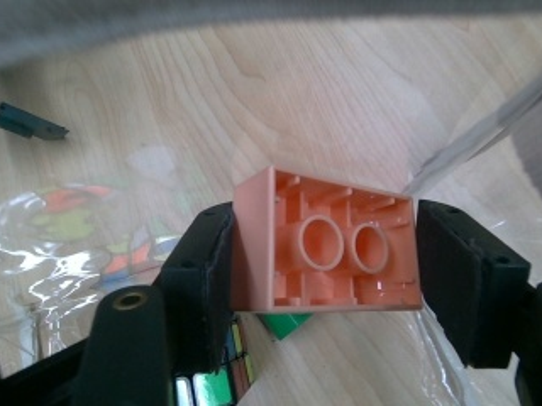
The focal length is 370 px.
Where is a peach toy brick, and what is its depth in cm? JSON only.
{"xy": [326, 251], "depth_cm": 9.3}
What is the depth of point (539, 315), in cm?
6.5
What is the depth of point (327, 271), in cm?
9.3
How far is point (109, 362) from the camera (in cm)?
5.3
